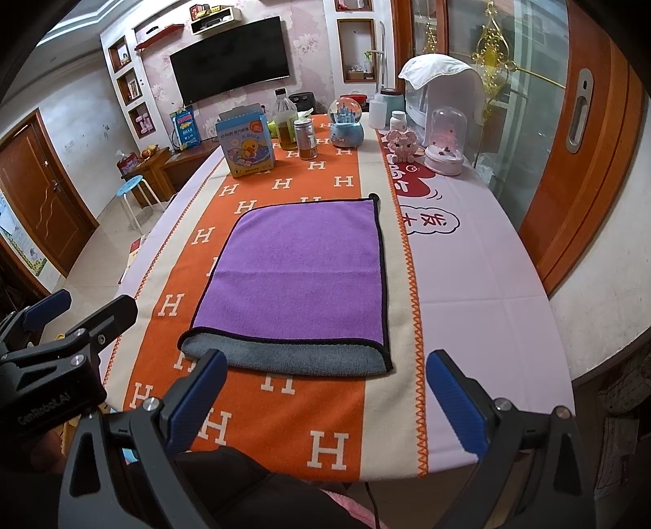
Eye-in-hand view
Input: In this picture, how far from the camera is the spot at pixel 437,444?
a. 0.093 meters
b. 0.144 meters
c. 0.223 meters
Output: c. 0.223 meters
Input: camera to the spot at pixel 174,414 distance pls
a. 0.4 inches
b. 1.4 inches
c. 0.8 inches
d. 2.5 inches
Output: d. 2.5 inches
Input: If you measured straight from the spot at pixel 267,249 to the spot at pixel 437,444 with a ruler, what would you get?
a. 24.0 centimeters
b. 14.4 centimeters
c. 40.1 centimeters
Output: c. 40.1 centimeters
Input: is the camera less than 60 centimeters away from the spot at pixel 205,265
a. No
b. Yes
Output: b. Yes
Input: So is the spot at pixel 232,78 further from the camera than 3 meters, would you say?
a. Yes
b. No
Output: b. No
